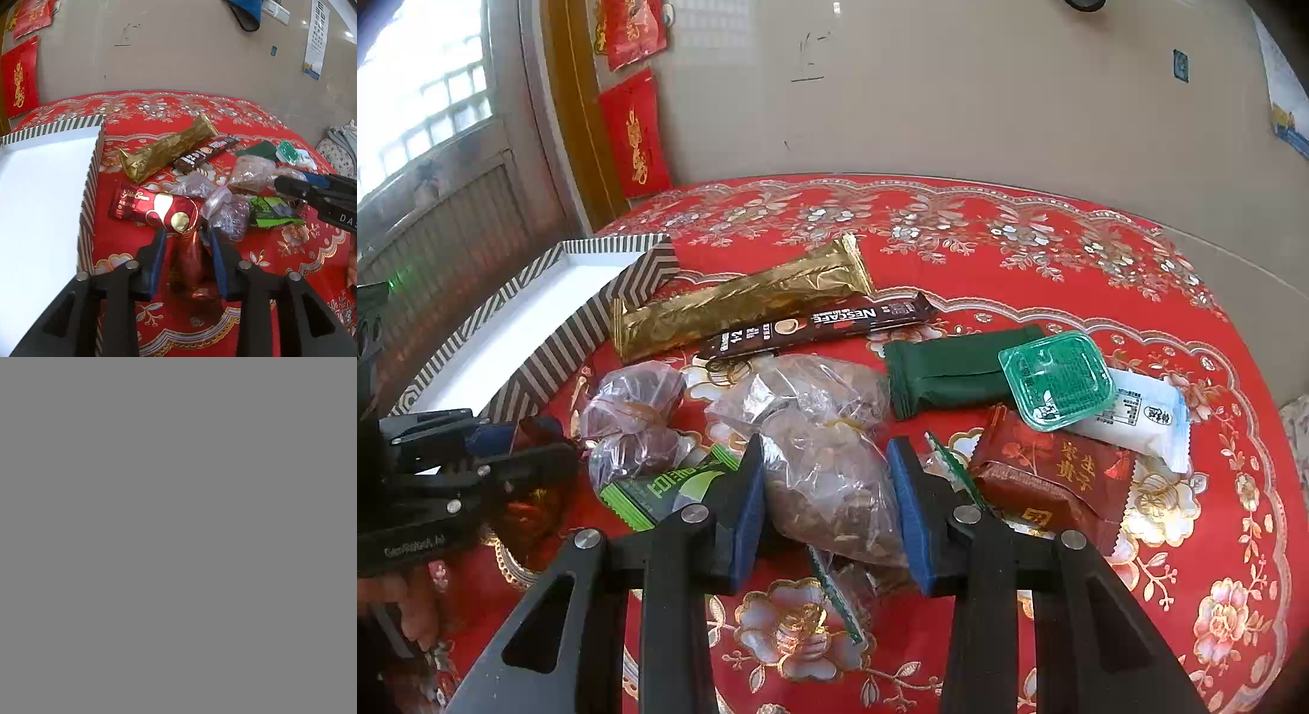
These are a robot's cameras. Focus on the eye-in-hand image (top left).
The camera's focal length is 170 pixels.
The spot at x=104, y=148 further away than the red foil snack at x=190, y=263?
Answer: yep
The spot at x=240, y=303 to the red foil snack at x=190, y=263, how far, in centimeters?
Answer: 6.1 centimeters
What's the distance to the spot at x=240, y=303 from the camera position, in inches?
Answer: 4.0 inches
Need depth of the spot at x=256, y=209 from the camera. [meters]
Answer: 0.141 meters
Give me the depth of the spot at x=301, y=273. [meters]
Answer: 0.122 meters
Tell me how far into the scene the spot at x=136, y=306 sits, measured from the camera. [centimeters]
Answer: 9.5 centimeters
